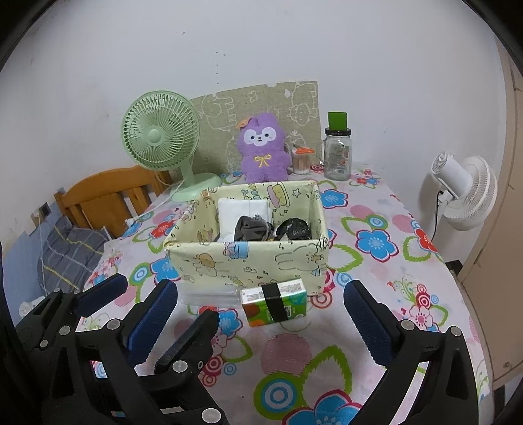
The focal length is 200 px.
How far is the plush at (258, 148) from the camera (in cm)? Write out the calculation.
True span ≈ 12.9 cm
Edges: (239, 152), (284, 145)
Apparent span = √((284 - 239)² + (152 - 145)²) = 46 px
Distance = focal length × true span / apparent span = 200 × 12.9 / 46 = 56.1 cm
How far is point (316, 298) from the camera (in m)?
0.250
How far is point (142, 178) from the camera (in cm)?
68.7
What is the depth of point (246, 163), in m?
0.543
